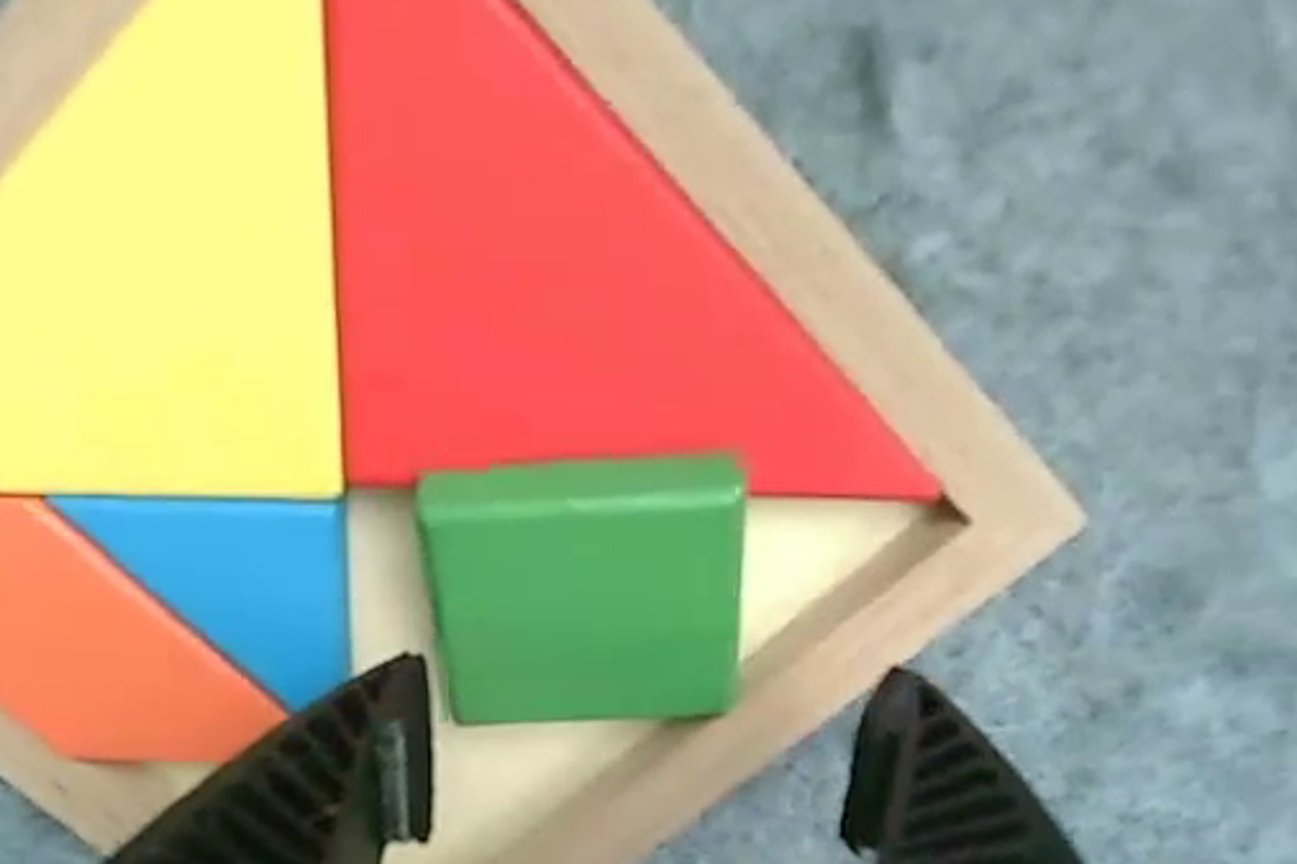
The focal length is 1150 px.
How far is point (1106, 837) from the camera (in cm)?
15.8
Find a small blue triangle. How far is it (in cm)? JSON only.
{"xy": [221, 578], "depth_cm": 13.7}
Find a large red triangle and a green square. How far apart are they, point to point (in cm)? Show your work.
Large red triangle: pixel (542, 244), depth ~ 12.3 cm
Green square: pixel (585, 585), depth ~ 13.2 cm
Difference in the image plane ~ 3.7 cm
Depth difference = 13.2 - 12.3 = 0.9 cm
Total distance = sqrt(difference in the image plane**2 + depth difference**2) = sqrt(3.7**2 + 0.9**2) = 3.8 cm
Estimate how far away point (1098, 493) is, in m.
0.141
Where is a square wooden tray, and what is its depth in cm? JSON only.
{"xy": [965, 531], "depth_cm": 13.5}
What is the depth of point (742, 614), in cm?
13.5
